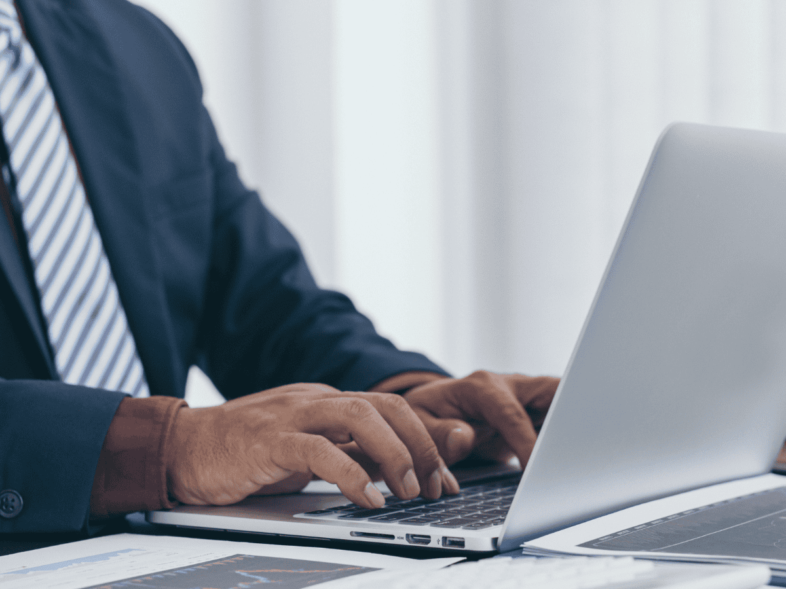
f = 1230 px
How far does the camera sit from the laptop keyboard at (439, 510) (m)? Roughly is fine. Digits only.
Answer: 0.74
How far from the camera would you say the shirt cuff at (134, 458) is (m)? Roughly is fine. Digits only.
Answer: 0.79
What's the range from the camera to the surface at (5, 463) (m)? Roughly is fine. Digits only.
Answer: 0.79
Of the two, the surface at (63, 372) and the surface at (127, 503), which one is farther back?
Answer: surface at (63, 372)
